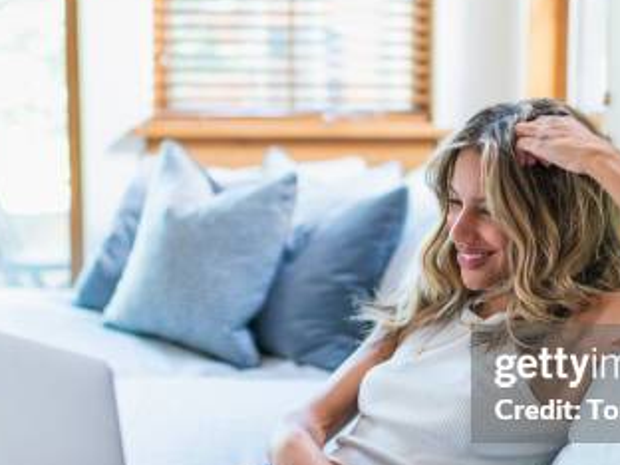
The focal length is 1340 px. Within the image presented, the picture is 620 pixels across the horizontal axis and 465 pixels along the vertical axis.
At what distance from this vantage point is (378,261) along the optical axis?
3.12m

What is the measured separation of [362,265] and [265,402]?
0.51 m

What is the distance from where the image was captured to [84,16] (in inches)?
169

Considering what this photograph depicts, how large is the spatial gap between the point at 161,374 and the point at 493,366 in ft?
4.88

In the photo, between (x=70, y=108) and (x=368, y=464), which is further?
(x=70, y=108)

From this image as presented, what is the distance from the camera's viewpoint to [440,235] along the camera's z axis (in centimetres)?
191

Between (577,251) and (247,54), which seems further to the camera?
(247,54)

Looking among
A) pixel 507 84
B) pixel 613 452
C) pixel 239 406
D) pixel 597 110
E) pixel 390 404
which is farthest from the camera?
pixel 507 84

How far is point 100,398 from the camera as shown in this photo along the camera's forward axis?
1.28m

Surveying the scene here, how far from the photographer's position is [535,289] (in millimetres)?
1728

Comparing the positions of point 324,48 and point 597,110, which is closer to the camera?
point 597,110

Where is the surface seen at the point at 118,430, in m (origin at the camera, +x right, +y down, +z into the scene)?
(-0.18, 0.19, 1.28)

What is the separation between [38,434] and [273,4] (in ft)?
10.2

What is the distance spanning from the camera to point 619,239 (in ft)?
5.94

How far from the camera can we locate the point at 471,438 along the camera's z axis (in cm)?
168

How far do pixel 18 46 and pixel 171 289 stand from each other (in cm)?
159

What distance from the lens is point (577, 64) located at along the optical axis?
3.92m

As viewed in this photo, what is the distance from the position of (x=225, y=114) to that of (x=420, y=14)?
2.34ft

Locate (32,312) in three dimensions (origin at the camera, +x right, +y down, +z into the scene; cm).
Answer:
(-72, 21, 350)

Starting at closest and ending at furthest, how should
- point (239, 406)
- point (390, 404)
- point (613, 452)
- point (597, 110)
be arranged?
1. point (613, 452)
2. point (390, 404)
3. point (239, 406)
4. point (597, 110)

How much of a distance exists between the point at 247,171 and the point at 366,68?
0.82 metres

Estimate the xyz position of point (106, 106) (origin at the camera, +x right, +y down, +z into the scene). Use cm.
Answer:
(-65, -40, 433)

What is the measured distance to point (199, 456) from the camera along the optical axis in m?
2.42
